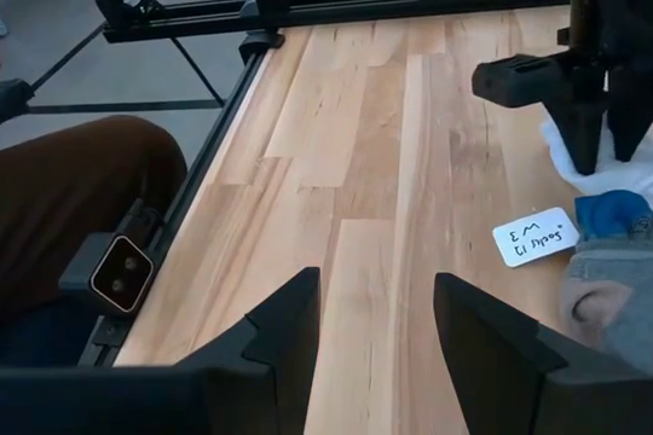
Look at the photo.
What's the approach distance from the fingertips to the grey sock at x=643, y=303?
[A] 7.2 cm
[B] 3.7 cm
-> [A] 7.2 cm
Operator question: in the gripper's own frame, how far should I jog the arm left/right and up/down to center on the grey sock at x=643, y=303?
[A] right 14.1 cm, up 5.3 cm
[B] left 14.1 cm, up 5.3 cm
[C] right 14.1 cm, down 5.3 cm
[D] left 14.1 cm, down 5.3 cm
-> [C] right 14.1 cm, down 5.3 cm
